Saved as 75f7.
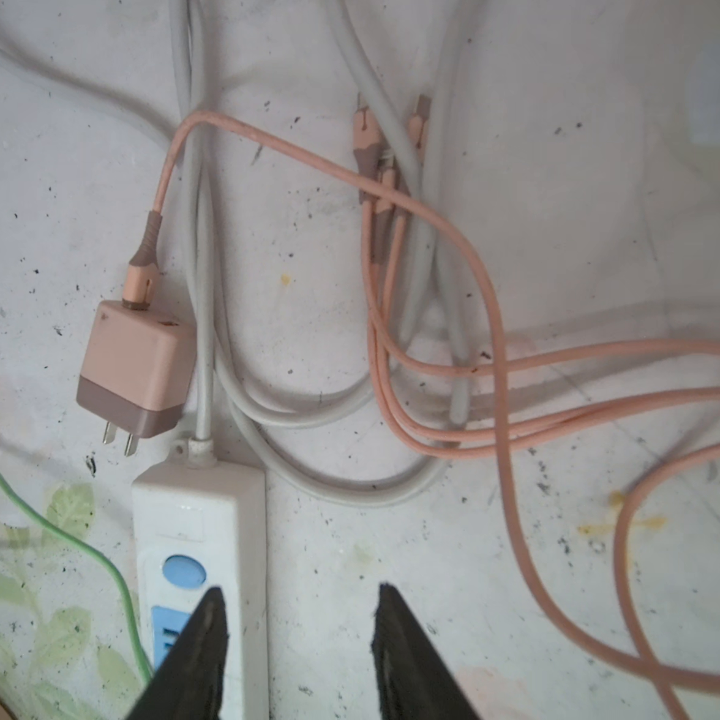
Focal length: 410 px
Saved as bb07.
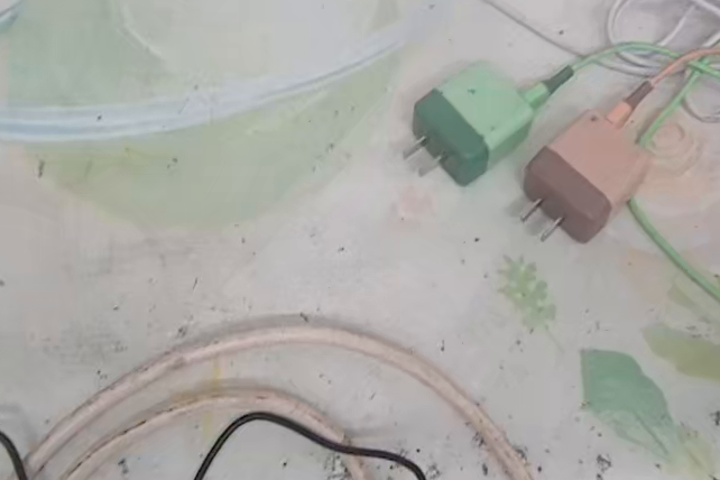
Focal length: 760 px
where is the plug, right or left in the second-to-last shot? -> Left.
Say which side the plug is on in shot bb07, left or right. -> Right.
